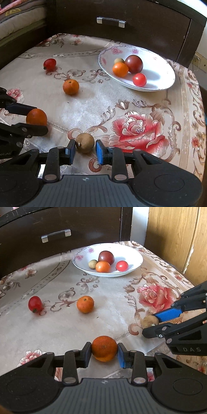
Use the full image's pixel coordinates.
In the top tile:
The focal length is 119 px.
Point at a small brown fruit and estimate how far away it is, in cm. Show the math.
Location: (84, 142)
Edges: (80, 152), (88, 133)
Size in pixels = sqrt((88 - 80)^2 + (152 - 133)^2) = 21 px
Physical size: about 2.4 cm
Distance from the camera = focal length * physical size / size in pixels = 119 * 2.4 / 21 = 13.6 cm
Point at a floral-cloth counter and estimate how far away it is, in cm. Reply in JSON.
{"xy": [142, 102], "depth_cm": 21.2}
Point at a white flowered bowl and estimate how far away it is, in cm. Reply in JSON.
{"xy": [163, 83], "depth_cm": 21.8}
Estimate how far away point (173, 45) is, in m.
0.238
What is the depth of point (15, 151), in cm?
10.5
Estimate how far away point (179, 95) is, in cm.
21.7
